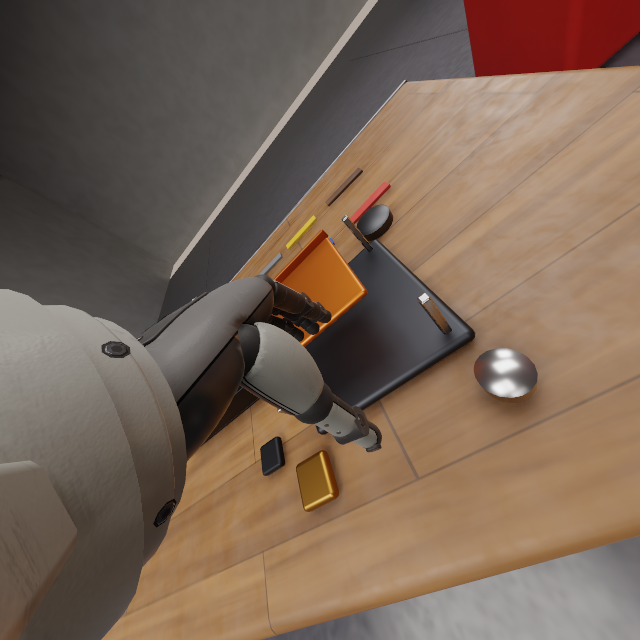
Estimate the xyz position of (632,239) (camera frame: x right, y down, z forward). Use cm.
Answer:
(33.0, -8.5, 23.8)

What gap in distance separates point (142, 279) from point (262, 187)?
437.6 cm

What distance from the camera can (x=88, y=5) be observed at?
13.175 ft

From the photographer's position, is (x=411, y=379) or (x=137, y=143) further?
(x=137, y=143)

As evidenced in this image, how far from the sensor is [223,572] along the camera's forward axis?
40.1cm

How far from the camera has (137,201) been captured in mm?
6083

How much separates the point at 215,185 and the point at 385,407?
7793mm

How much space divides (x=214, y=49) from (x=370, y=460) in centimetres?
772.0

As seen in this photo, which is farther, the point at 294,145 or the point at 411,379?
the point at 294,145

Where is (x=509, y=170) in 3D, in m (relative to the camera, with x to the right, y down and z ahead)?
(0.300, -0.237, 0.357)

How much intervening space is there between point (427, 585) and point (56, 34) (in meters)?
8.339

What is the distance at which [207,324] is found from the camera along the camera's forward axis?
2.63 inches

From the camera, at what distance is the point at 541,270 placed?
10.95 inches

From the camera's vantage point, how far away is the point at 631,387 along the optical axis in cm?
20.1

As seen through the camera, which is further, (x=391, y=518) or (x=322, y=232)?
(x=322, y=232)

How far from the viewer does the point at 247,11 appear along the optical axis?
4.542 metres

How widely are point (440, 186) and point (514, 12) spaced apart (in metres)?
1.649

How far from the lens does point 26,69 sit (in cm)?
426.6

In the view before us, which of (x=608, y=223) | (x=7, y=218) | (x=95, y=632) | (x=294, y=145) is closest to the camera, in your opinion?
(x=95, y=632)

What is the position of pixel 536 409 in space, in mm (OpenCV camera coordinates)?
(225, 93, 234)

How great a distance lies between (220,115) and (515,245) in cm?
753.1

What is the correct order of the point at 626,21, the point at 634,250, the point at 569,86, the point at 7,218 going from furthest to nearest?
1. the point at 7,218
2. the point at 626,21
3. the point at 569,86
4. the point at 634,250

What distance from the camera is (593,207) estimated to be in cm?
27.0
